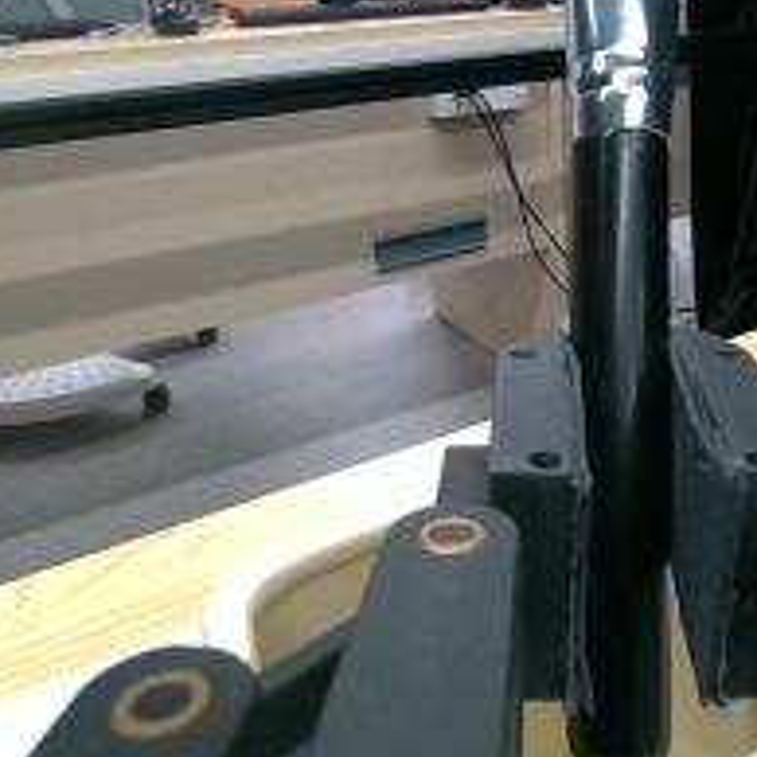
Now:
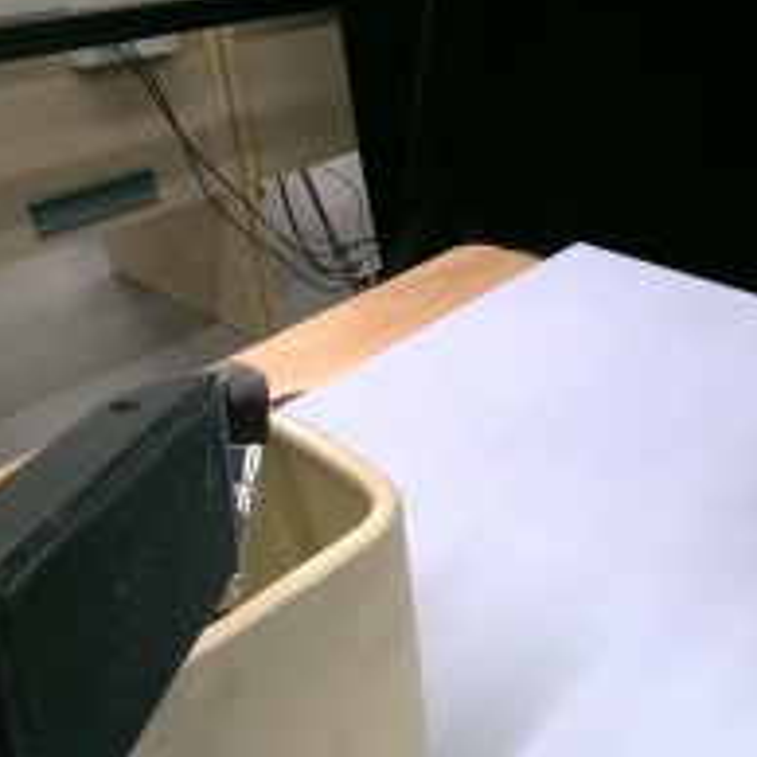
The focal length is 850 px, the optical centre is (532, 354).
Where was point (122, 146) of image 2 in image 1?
[464, 194]
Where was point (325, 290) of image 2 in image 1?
hidden
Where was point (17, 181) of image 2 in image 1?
[376, 218]
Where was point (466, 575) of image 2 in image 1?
out of view
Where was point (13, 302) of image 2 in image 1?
[350, 332]
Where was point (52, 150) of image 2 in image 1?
[403, 193]
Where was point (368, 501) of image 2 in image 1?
out of view
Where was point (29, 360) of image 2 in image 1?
[354, 387]
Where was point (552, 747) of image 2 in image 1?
out of view
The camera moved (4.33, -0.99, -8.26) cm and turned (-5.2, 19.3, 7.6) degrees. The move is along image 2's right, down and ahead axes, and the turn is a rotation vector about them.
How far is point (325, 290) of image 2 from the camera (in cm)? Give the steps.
Match in image 1: hidden, so can't triangulate
Depth by eye ≈ 181.9 cm
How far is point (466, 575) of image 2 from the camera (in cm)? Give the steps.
Match in image 1: out of view, so can't triangulate
Depth by eye ≈ 33.7 cm
